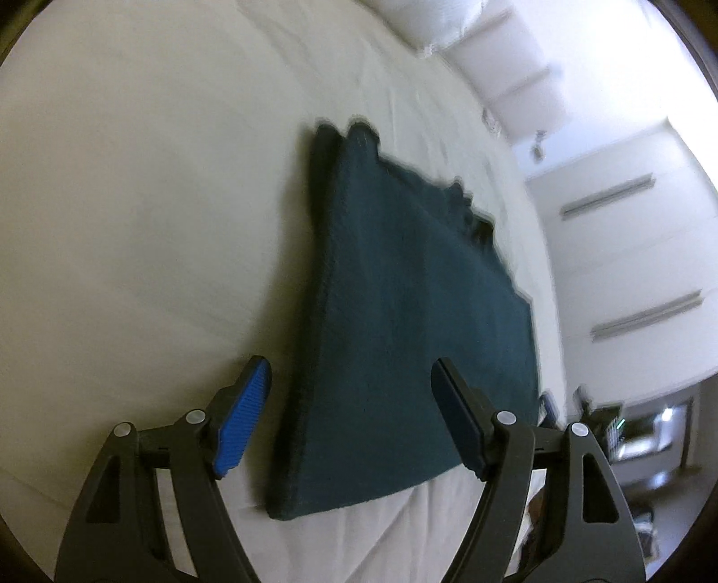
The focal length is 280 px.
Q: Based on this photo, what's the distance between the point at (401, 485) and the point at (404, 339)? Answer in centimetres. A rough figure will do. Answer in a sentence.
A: The actual distance between the point at (401, 485) and the point at (404, 339) is close to 10 centimetres.
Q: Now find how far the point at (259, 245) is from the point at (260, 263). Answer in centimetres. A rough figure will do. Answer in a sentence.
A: A straight line from the point at (260, 263) to the point at (259, 245) would be 1 centimetre long.
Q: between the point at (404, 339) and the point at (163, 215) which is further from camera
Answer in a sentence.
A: For the point at (404, 339) versus the point at (163, 215), the deeper object is the point at (404, 339).
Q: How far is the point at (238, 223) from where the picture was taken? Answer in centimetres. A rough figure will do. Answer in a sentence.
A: The point at (238, 223) is at a depth of 14 centimetres.
